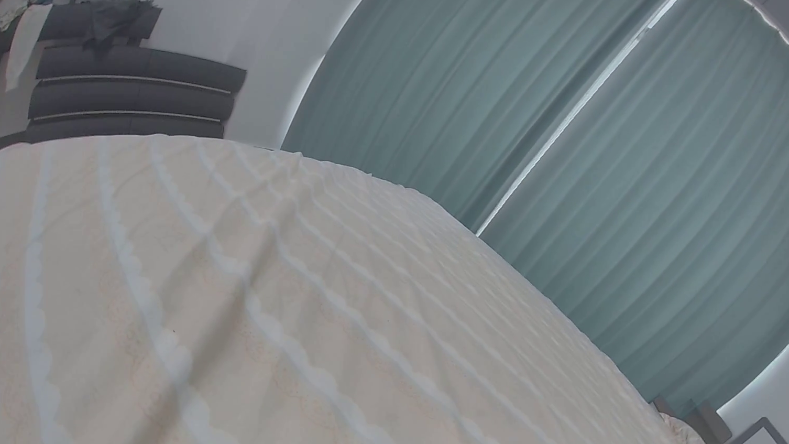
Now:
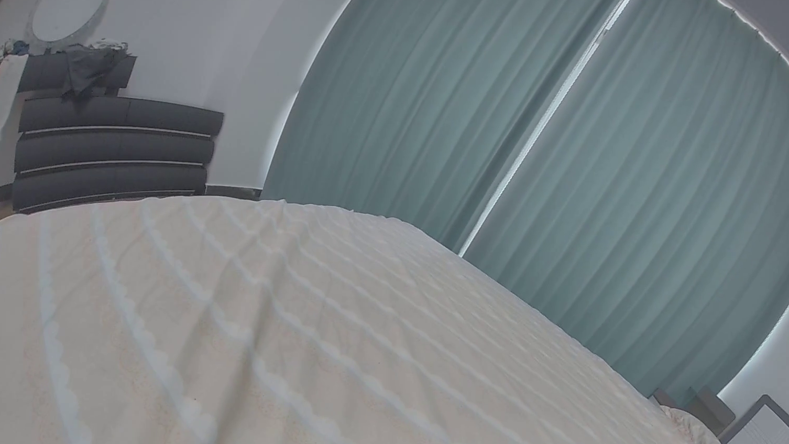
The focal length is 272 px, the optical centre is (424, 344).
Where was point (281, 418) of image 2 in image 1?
[270, 362]
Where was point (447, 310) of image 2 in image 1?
[461, 282]
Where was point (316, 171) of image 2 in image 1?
[336, 136]
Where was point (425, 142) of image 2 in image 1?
[452, 117]
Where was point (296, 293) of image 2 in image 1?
[304, 239]
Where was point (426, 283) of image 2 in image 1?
[441, 253]
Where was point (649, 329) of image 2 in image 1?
[657, 335]
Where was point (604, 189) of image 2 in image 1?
[629, 187]
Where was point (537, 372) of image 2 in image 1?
[547, 358]
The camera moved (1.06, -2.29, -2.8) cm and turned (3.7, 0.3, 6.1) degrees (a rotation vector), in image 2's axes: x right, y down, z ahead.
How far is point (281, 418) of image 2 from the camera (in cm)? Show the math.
Same point in image 1: (270, 362)
Lens distortion: too large to triangulate
Depth: about 18.7 cm
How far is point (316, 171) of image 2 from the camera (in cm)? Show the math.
Same point in image 1: (336, 136)
Lens distortion: too large to triangulate
Depth: about 153.3 cm
